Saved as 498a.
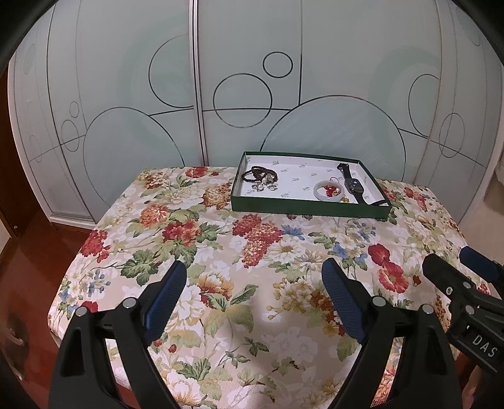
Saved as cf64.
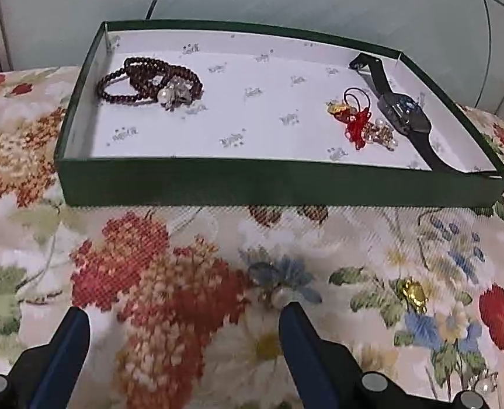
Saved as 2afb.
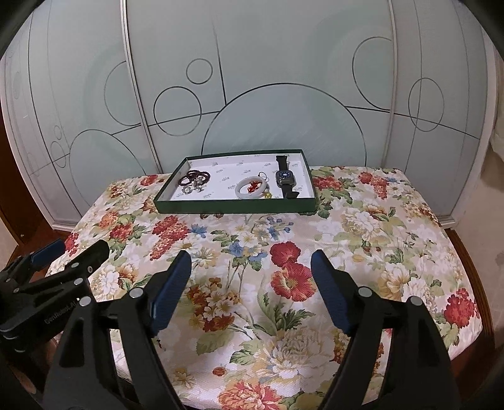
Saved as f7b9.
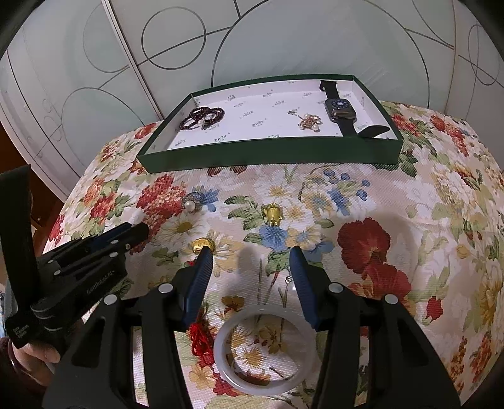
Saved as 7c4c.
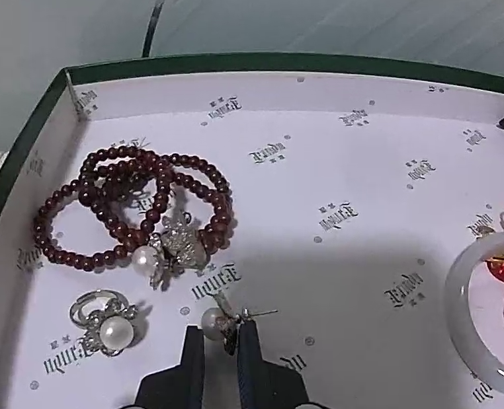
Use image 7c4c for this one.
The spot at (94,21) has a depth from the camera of 18.9cm.
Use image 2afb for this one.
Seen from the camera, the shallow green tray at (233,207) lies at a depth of 35.6cm.
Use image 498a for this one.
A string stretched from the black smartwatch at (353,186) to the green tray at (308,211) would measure 15.2cm.
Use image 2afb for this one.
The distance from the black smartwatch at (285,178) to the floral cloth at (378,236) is 22.5cm.
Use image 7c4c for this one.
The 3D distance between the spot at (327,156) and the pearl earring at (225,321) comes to 9.7cm.
